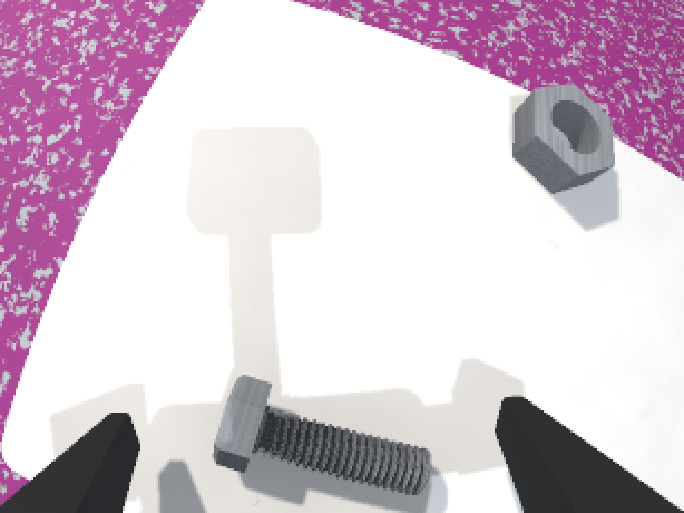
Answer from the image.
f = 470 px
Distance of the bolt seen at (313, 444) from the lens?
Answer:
12.6 cm.
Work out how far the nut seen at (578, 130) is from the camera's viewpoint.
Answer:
18.2 cm.
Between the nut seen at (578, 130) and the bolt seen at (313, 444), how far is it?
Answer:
16.4 cm.
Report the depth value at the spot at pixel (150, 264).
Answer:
15.1 cm.
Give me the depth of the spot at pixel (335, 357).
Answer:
15.3 cm.
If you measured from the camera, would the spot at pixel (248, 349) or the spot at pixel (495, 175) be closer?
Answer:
The spot at pixel (248, 349).
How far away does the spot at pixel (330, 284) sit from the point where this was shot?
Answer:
15.9 cm.
